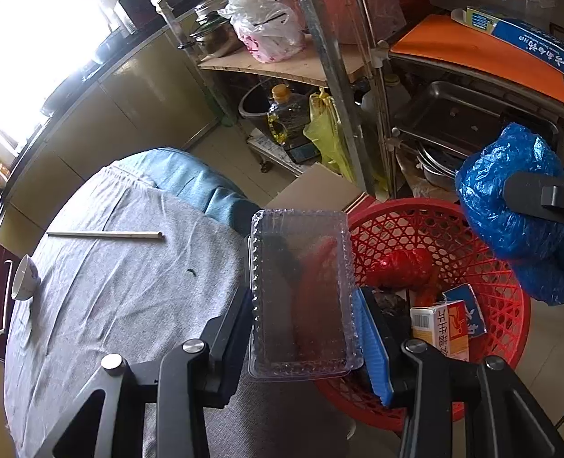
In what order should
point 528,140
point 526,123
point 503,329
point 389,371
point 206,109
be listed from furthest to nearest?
point 206,109
point 526,123
point 503,329
point 528,140
point 389,371

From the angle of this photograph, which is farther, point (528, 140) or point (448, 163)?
point (448, 163)

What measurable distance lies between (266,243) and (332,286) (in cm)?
3.3

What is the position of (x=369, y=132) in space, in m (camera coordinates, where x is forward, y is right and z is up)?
(0.536, 0.182, 0.203)

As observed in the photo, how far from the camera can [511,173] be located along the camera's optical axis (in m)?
0.093

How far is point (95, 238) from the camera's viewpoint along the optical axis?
42.5 cm

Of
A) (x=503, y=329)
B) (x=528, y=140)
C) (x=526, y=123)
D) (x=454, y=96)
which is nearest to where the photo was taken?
(x=528, y=140)

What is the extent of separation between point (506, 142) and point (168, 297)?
12.79 inches

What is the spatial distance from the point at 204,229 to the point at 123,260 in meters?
0.170

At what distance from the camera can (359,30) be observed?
313mm

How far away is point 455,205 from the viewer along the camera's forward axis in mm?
263

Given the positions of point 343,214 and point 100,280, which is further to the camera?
point 100,280

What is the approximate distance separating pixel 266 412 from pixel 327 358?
0.136 meters

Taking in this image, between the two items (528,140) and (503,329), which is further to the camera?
(503,329)

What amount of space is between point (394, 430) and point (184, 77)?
1.647 metres

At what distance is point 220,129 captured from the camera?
64.64 inches

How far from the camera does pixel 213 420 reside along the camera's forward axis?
19.3 cm

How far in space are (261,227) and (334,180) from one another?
421mm

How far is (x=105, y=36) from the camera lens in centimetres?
111.3

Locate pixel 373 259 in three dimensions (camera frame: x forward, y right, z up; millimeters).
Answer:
(351, 120, -40)

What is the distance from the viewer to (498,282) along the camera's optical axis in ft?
0.773

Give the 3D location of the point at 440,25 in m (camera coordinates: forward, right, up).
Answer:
(0.304, 0.250, 0.330)

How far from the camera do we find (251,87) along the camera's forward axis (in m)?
1.047
